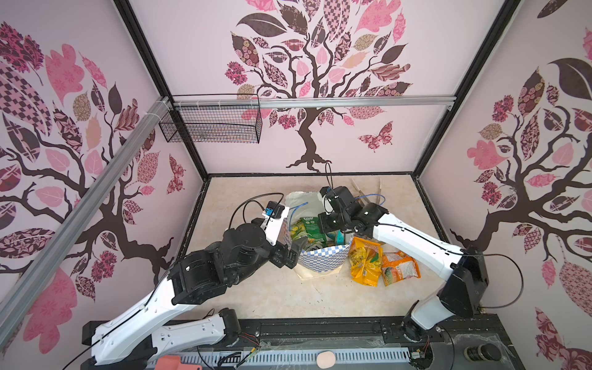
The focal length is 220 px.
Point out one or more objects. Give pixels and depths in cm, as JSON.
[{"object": "black metal frame post", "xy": [146, 49], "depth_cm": 76.8}, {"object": "black wire mesh basket", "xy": [217, 116], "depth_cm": 95.7}, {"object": "black round knob", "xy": [489, 351], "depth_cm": 63.7}, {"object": "black base rail", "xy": [440, 351], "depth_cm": 72.6}]
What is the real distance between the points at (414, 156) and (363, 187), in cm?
35.3
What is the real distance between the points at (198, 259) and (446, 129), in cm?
113.2
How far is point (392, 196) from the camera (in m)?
1.15
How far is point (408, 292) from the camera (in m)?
0.86
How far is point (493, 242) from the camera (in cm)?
79.7
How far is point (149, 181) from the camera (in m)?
0.83
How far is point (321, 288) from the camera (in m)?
0.86
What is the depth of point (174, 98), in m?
0.93
